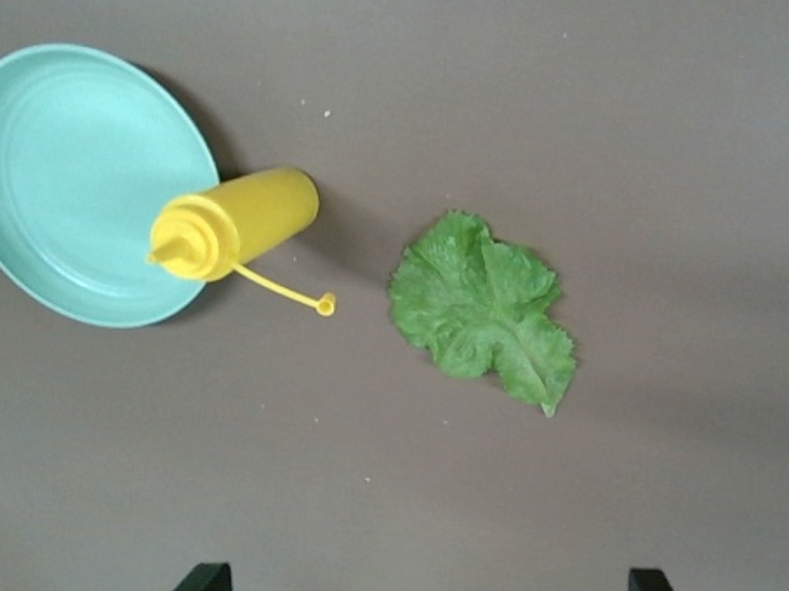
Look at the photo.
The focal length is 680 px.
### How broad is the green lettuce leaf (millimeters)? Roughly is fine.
108 mm

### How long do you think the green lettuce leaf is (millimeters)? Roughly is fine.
152 mm

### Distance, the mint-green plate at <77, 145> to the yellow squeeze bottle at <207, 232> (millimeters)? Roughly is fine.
221 mm

